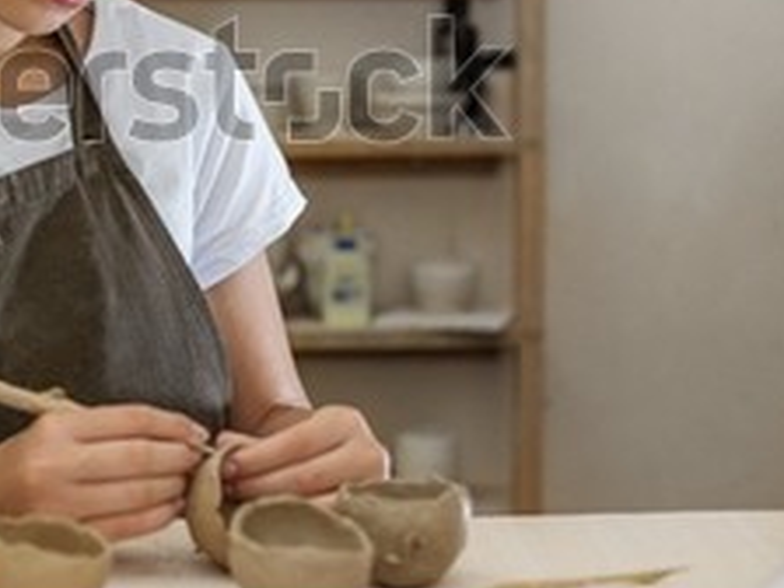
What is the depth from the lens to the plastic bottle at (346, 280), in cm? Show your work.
Edge pixels: (344, 219), (341, 327)
Real size parallel to the image plane ≈ 18.5 cm
Size in pixels = √((344 − 341)² + (327 − 219)²) = 108 px
Focal length ≈ 2270 px
Distance = focal length × real size ÷ size in pixels = 2270 × 18.5 ÷ 108 = 388.8 cm
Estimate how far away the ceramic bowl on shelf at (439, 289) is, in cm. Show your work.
Edge pixels: (411, 284), (475, 284)
Real size parallel to the image plane ≈ 11.2 cm
Size in pixels = 475 − 411 = 64 px
Distance = focal length × real size ÷ size in pixels = 2270 × 11.2 ÷ 64 = 397.2 cm
